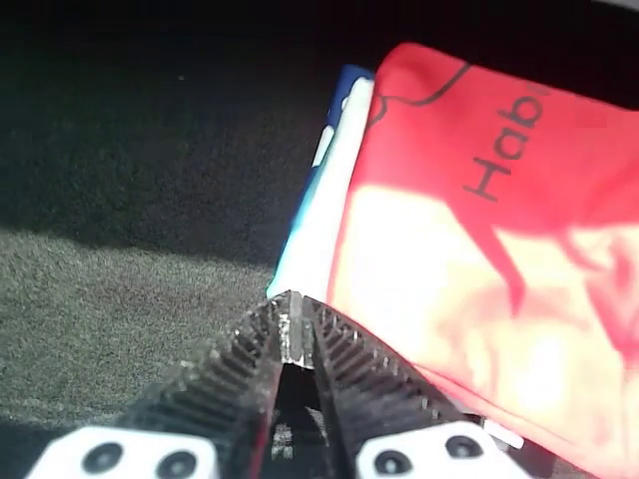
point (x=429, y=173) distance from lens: 7.7 in
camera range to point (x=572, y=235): 7.9 in
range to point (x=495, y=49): 10.6 in
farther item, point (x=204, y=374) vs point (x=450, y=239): point (x=450, y=239)
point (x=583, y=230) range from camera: 7.9 in
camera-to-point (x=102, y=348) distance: 8.9 in
